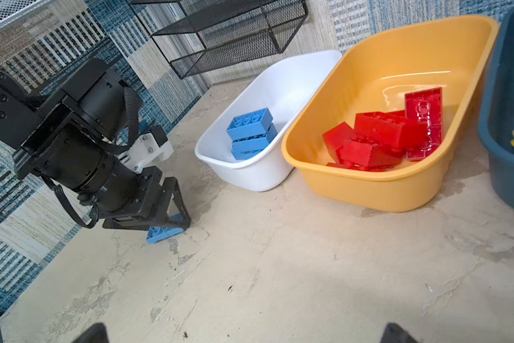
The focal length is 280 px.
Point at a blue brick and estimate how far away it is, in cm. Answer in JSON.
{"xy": [248, 125], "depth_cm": 38.9}
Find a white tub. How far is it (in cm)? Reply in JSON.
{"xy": [280, 90], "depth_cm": 51.9}
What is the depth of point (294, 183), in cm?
37.0
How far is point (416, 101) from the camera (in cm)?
27.7
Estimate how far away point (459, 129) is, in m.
0.231
